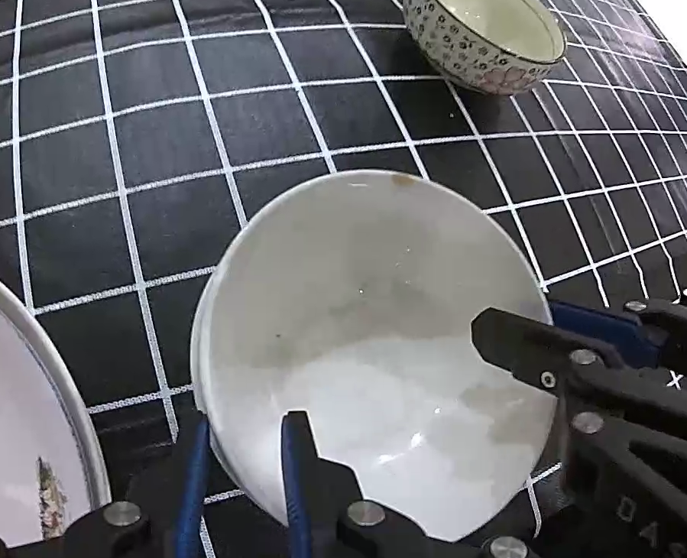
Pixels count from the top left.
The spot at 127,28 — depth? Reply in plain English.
The estimated depth of the spot at 127,28 from the camera is 21.4cm.
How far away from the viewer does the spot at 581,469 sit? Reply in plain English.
The estimated depth of the spot at 581,469 from the camera is 8.1cm.
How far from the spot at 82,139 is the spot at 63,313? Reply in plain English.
A straight line from the spot at 63,313 to the spot at 82,139 would be 8.5cm long.
